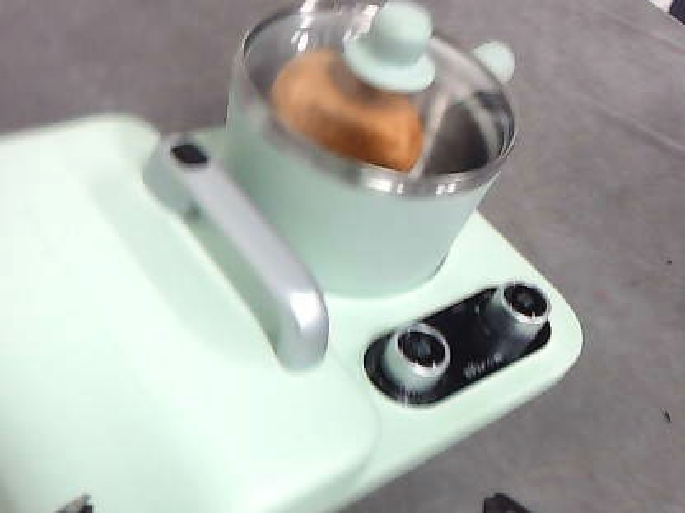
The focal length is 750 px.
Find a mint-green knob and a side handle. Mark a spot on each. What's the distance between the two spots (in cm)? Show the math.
Mint-green knob: at (387, 58), depth ~ 37.9 cm
Side handle: at (186, 178), depth ~ 36.4 cm
Offset across the image ~ 11.8 cm
Depth offset = 37.9 - 36.4 = 1.5 cm
Straight-line distance = sqrt(offset across the image**2 + depth offset**2) = sqrt(11.8**2 + 1.5**2) = 11.9 cm
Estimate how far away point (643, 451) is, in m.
0.485
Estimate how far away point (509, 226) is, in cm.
59.6
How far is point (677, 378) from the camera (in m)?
0.533
